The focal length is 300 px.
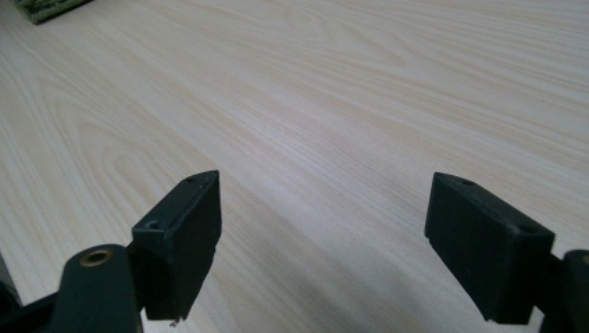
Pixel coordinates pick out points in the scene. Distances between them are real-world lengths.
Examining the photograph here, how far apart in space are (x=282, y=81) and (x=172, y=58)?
0.101 metres

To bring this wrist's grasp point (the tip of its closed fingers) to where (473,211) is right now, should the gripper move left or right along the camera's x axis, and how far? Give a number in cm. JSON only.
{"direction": "right", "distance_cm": 3.6}

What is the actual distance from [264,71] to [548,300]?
19.4 cm

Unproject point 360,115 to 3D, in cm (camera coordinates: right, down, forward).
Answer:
(3.9, -3.0, 17.7)

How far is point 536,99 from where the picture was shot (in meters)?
0.166

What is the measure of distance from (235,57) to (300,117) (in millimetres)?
86

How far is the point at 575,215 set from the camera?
0.415 ft

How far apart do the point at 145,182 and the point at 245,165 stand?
0.189ft

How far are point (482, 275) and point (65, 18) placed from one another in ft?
1.366

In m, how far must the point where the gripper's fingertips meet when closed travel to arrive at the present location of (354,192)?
0.042

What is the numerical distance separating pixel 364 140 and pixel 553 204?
0.088m

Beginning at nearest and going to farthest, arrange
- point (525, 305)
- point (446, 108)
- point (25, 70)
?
1. point (525, 305)
2. point (446, 108)
3. point (25, 70)

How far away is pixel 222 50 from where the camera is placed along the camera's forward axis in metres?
0.238

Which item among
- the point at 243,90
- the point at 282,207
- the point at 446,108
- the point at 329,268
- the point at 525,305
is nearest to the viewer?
the point at 525,305

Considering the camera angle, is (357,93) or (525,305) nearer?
(525,305)

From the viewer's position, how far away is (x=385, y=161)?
0.512 ft

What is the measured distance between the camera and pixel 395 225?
0.135m

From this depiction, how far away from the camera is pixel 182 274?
0.068m

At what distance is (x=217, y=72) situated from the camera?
0.726 ft

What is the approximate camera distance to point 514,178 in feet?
0.460

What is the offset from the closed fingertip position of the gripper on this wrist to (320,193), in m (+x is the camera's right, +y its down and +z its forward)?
(0.004, 0.007, 0.038)

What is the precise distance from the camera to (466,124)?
0.535 feet

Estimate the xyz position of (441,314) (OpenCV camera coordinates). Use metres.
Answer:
(0.055, 0.055, 0.112)

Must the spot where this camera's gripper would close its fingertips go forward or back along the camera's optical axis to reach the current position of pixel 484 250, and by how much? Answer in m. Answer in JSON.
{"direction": "back", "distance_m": 0.041}

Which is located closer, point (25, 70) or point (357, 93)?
point (357, 93)

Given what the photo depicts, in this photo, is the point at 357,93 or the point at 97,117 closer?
the point at 357,93

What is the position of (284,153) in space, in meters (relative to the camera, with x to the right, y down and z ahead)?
(-0.006, -0.007, 0.168)
